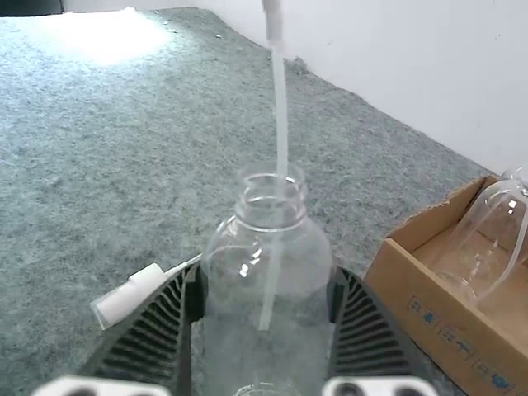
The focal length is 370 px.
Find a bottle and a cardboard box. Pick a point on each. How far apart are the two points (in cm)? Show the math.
Bottle: at (279, 359), depth ≈ 12.9 cm
Cardboard box: at (479, 346), depth ≈ 20.3 cm
Gap in the image plane ≈ 11.3 cm
Depth gap = 20.3 − 12.9 = 7.4 cm
Straight-line distance = √(gap in the image plane² + depth gap²) = √(11.3² + 7.4²) = 13.5 cm
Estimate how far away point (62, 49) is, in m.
0.471
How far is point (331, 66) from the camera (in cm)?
54.7
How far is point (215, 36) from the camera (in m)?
0.611
